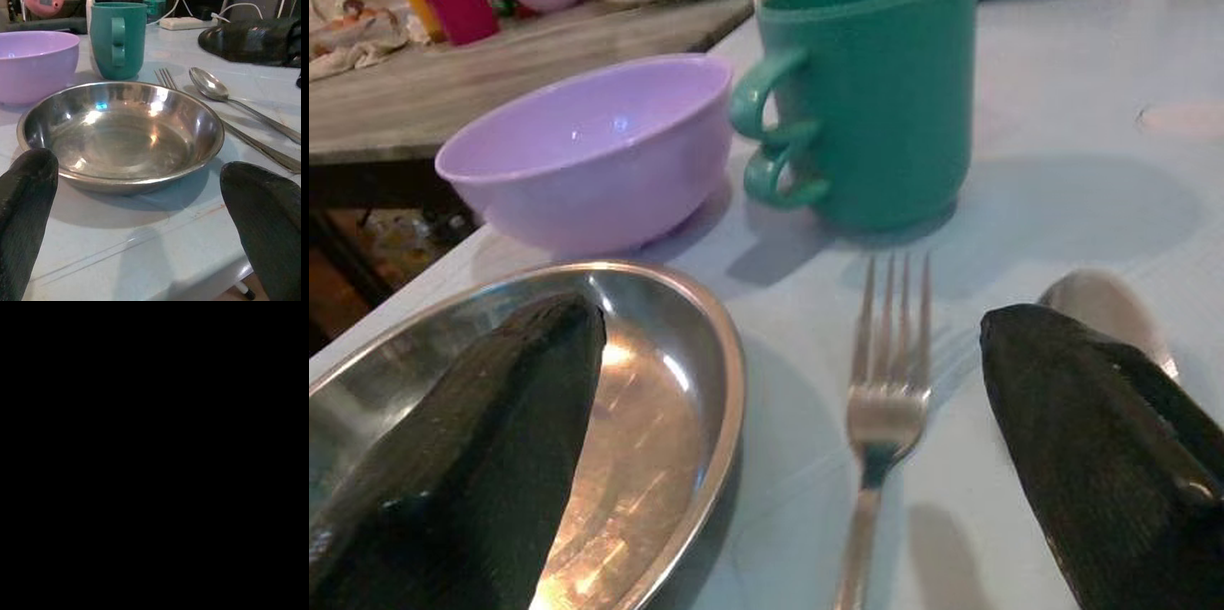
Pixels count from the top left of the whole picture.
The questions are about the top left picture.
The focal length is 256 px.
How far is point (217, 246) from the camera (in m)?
0.146
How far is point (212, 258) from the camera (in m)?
0.140
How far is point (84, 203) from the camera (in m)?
0.170
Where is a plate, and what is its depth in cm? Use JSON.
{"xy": [120, 135], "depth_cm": 23.4}
